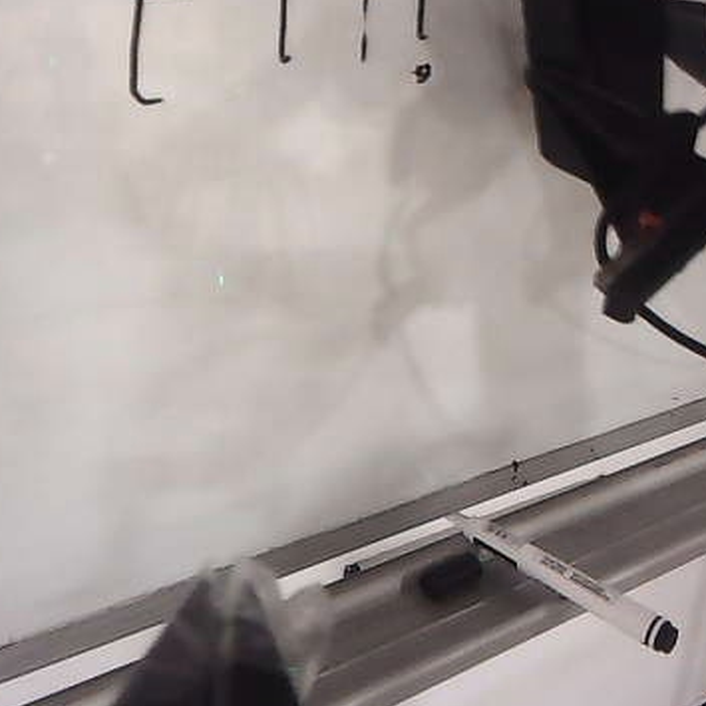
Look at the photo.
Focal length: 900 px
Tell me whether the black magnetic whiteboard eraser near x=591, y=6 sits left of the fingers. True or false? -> False.
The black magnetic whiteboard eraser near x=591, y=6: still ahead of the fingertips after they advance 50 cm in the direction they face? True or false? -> False.
